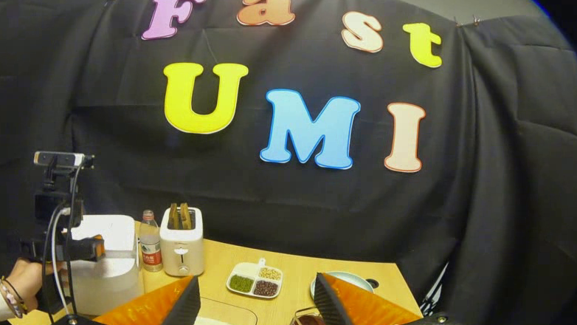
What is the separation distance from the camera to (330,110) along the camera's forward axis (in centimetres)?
82.6

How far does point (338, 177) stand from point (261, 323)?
0.603 m

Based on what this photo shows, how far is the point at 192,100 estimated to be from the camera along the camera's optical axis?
2.604ft

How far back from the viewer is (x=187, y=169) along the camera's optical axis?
830 mm

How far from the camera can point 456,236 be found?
79.6 cm

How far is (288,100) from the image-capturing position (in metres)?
0.818

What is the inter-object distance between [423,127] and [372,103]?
0.244m

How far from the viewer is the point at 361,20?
31.16 inches

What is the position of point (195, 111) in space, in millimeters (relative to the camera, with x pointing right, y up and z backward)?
(-330, 217, -801)

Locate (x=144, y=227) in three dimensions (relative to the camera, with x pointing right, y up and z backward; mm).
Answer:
(-383, -195, -529)

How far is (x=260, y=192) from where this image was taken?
2.814 ft

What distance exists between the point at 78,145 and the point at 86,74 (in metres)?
0.350

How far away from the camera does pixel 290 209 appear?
86.7cm

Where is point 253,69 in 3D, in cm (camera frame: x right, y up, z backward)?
(-11.6, 38.1, -79.4)

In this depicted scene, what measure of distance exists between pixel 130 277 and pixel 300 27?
1.016m

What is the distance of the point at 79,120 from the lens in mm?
689

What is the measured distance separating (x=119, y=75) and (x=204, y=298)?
0.943 m

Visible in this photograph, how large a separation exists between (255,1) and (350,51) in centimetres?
44.5
